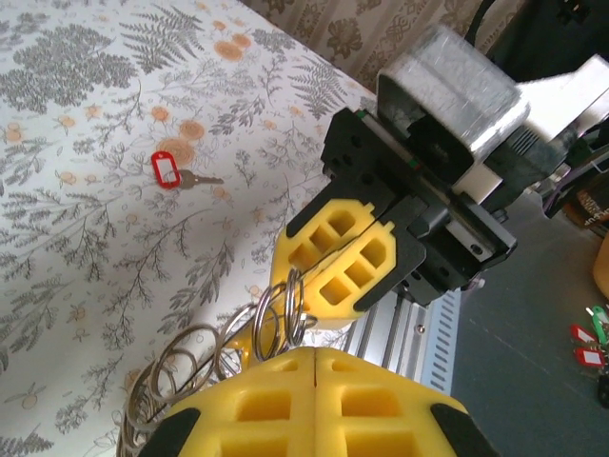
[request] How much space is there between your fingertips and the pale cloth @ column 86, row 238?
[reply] Around 29.7 cm.
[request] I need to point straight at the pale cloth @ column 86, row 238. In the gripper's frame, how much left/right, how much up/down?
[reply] Left: 19.4 cm; down: 7.4 cm.
